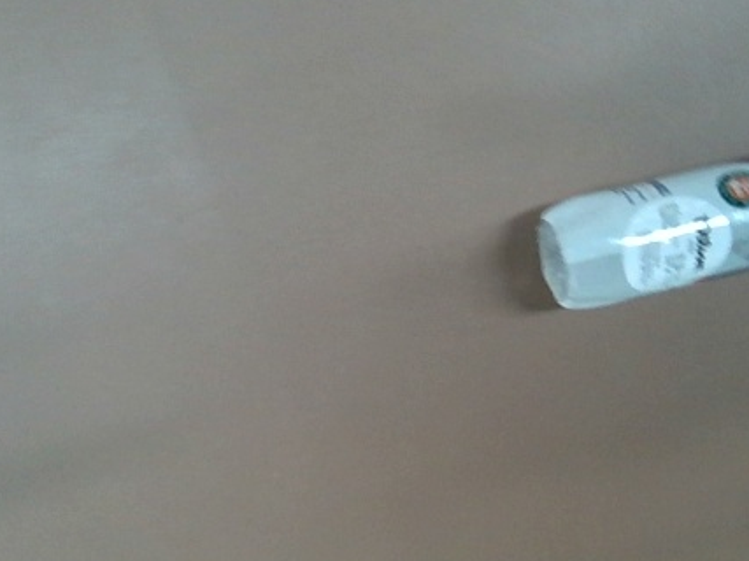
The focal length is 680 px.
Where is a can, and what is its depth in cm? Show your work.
Position in the image: (662, 234)
Opposite edges: (709, 165), (734, 272)
Apparent size = sqrt((734 - 709)^2 + (272 - 165)^2) = 110 px
Actual size ≈ 7.2 cm
Depth = focal length * actual size / apparent size = 680 * 7.2 / 110 = 44.5 cm
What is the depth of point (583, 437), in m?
0.547
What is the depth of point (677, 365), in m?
0.532
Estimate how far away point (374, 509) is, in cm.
55.8
